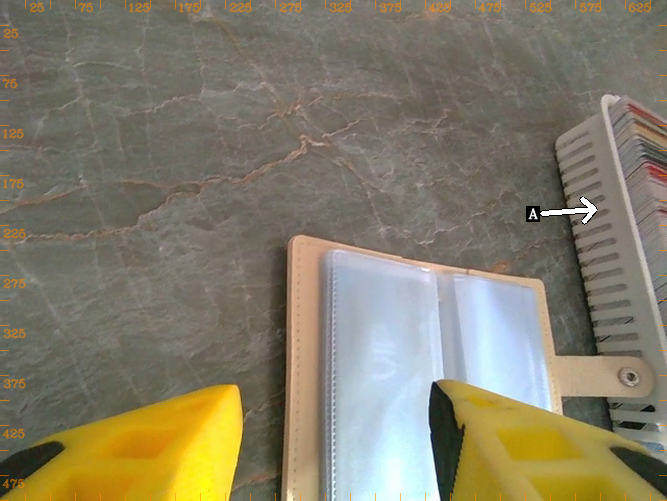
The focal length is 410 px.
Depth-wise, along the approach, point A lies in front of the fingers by 7in.
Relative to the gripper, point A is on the right.
